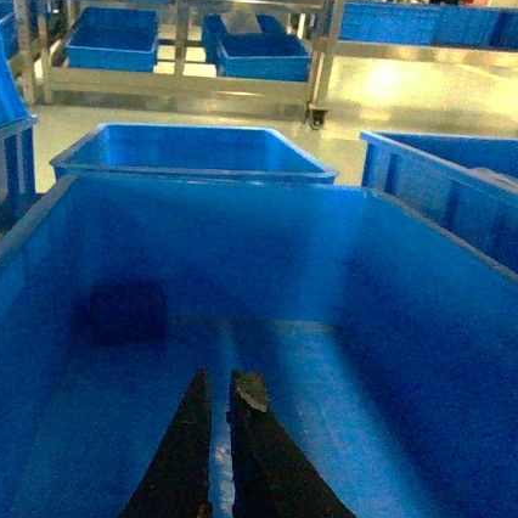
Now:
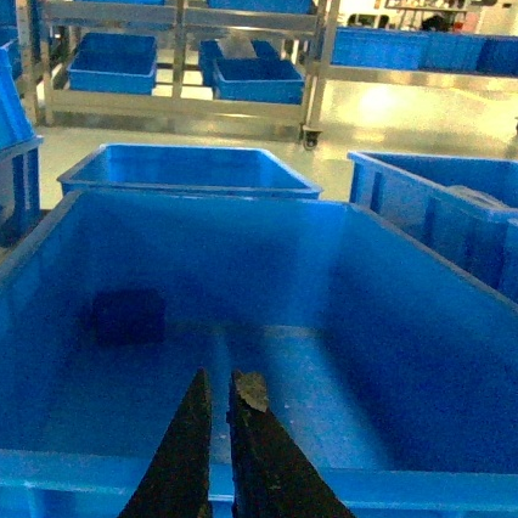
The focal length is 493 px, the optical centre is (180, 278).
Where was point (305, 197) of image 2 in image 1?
[319, 182]
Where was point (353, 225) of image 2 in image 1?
[372, 212]
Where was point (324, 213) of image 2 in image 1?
[340, 199]
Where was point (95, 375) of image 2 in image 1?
[91, 377]
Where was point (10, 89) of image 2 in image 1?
[1, 64]
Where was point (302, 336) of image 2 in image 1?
[315, 332]
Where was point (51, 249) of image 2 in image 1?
[39, 243]
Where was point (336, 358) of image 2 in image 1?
[352, 357]
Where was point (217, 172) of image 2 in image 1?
[221, 153]
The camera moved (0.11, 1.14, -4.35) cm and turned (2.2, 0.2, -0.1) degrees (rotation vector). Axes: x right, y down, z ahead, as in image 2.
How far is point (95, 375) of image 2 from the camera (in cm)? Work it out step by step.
Match in image 1: (91, 377)
Lens distortion: small
With the camera's turn undone = (91, 377) rotated by (-2.2, -0.2, 0.1) degrees = (88, 397)
Shift in y = 397 - 375 = 22 px
Pixels from centre = 397 - 278 = 119 px
Depth = (focal length × move down - pixels from centre × move ahead) / shift = (493 × 1.14 - 119 × (-4.35)) / 22 = (562.02 - (-517.65)) / 22 = 1079.67 / 22 = 49.1 cm
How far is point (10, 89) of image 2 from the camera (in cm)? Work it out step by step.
Match in image 1: (1, 64)
Lens distortion: small
With the camera's turn undone = (1, 64) rotated by (-2.2, -0.2, 0.1) degrees = (2, 86)
Shift in x = 2 - 10 = -8 px, too small to triangulate
Depth ≈ 84.9 cm
